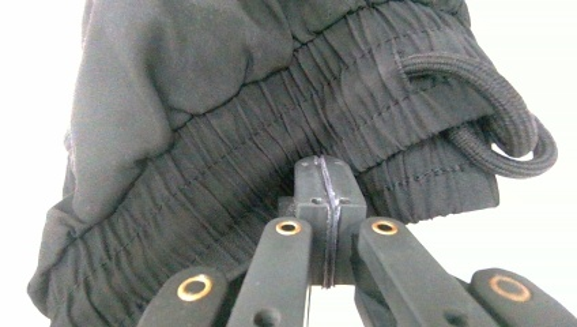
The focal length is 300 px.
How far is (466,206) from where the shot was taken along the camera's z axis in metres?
0.094

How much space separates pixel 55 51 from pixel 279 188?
292 millimetres

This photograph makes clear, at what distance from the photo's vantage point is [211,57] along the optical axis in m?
0.102

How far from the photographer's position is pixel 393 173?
96 mm

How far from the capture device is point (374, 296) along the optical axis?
71 millimetres

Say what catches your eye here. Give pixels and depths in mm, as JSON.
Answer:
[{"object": "drawstring", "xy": [508, 126], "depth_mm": 90}]

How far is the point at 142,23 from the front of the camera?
9.4 centimetres

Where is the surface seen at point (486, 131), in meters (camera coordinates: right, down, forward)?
(0.064, -0.010, 0.095)

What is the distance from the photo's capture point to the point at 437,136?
0.316 feet

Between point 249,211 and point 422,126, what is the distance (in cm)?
6.8

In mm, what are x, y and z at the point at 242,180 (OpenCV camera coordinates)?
(-17, 6, 108)

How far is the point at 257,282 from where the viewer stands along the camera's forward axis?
0.181ft

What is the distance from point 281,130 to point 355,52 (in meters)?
0.037

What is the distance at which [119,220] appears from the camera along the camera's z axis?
0.116 metres

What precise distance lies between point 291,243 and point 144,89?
73 millimetres
